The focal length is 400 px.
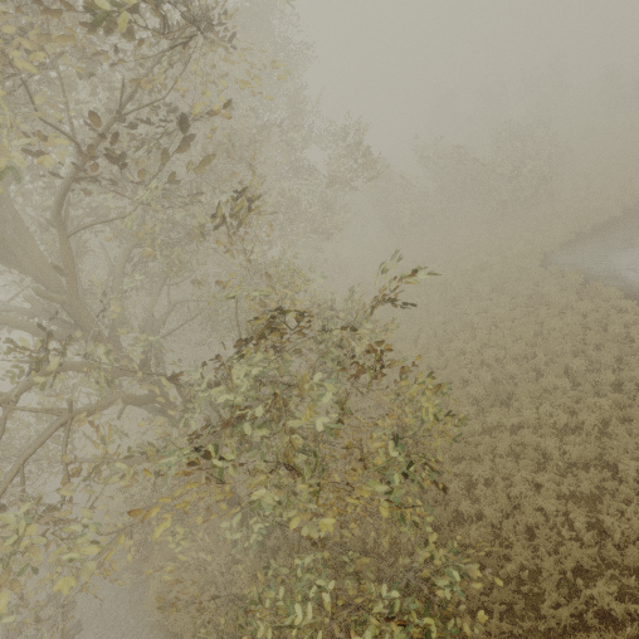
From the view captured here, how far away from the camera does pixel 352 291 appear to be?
42.6 ft

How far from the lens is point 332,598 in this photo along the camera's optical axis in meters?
10.9

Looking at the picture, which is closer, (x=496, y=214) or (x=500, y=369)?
(x=500, y=369)

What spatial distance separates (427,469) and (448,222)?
77.7 ft

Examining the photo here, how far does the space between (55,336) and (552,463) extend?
13048mm

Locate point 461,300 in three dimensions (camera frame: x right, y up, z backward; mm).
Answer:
(6917, 956, -19282)

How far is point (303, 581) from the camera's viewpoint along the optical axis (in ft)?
24.4

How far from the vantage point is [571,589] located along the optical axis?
893 cm

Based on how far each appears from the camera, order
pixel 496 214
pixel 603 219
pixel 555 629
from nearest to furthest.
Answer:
pixel 555 629
pixel 603 219
pixel 496 214

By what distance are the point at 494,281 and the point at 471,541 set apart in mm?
13092

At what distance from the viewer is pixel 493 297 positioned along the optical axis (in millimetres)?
18880

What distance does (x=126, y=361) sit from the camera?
8.52 metres

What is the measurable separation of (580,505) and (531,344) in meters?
6.89

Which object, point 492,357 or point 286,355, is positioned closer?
point 286,355

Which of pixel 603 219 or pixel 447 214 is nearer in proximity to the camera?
pixel 603 219

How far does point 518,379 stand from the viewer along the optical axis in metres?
14.3

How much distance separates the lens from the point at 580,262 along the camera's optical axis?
19058 millimetres

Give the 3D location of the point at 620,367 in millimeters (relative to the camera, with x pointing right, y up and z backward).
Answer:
(10113, -1615, -13088)

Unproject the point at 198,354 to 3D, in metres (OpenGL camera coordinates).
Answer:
(-5.82, -1.66, -19.74)

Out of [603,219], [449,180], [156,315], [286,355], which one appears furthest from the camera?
[449,180]

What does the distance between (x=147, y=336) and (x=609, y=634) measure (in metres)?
11.5

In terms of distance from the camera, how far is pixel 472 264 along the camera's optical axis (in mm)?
21347

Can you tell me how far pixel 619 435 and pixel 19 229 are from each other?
1558 cm
